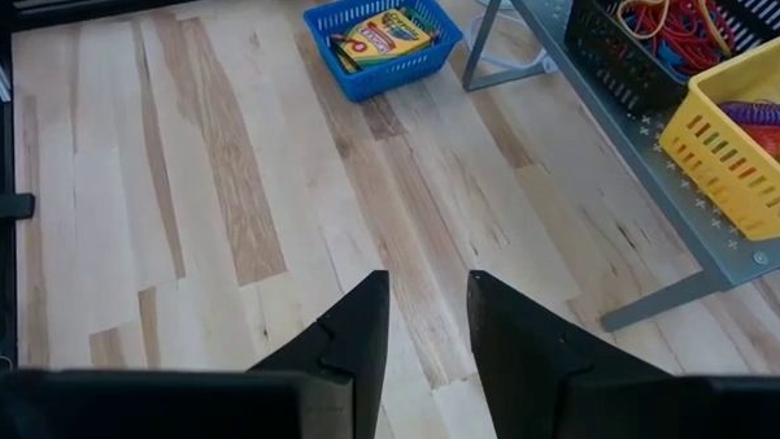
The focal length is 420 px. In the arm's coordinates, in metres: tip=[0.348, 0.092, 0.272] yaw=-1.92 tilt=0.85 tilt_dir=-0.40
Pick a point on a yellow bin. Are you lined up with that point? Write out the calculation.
Yellow bin: pixel (739, 174)
Spot straight below the gripper: (384, 393)
Error right in the picture ≈ 0.213 m
Error up in the picture ≈ 0.110 m
Picture right, in the arm's axes = (cos(yaw), sin(yaw)) = (cos(-1.92), sin(-1.92)) = (-0.342, -0.940)
Picture up, in the arm's axes = (-sin(yaw), cos(yaw)) = (0.940, -0.342)
Move = error right × picture right + error up × picture up = 0.213 × (-0.342, -0.940) + 0.110 × (0.940, -0.342) = (0.031, -0.238) m
Goal = tip + move = (0.348, 0.092) + (0.031, -0.238) = (0.379, -0.146) m
Length of the move = √(0.031² + (-0.238)²) = 0.240 m
Lined up (within 0.02 m)? 0.240 ≥ 0.02, so no
